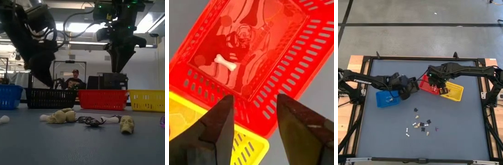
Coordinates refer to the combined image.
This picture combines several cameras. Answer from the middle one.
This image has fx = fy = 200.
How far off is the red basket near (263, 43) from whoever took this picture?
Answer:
It's about 22.0 cm away.
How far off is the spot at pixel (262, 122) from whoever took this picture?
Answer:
It's about 20.0 cm away.
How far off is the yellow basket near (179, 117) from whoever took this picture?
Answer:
It's about 21.5 cm away.
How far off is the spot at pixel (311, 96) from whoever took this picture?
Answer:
It's about 25.9 cm away.
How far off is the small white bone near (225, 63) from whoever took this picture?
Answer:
It's about 20.9 cm away.
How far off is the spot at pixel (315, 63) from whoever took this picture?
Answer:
It's about 18.8 cm away.
